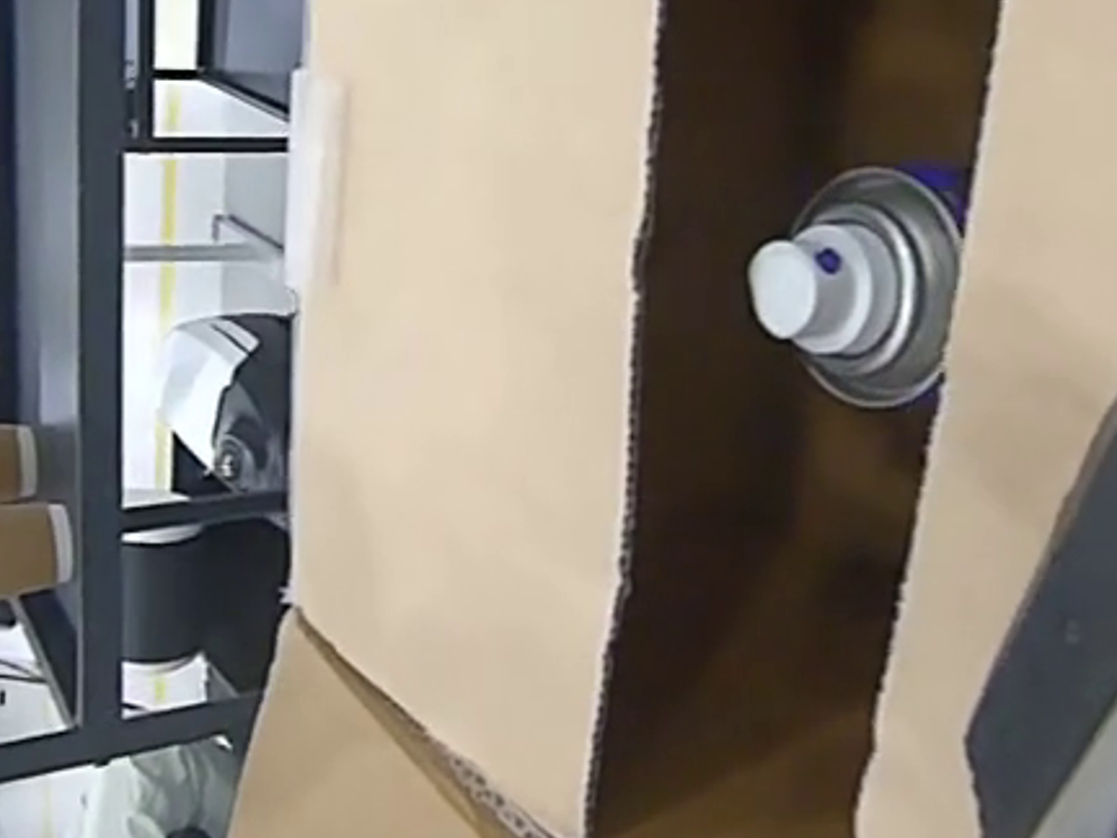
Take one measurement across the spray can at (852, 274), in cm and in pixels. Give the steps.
Physical size ≈ 4.0 cm
Opposite edges: (842, 400), (862, 168)
Size in pixels = √((862 − 842)² + (400 − 168)²) = 233 px
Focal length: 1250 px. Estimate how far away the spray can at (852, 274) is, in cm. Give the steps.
Depth = focal length × physical size ÷ size in pixels = 1250 × 4.0 ÷ 233 = 21.5 cm
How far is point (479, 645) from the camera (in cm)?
24.1
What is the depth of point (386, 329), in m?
0.261
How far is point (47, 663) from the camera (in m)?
0.843
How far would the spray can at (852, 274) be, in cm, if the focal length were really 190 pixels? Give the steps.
Depth = focal length × physical size ÷ size in pixels = 190 × 4.0 ÷ 233 = 3.3 cm
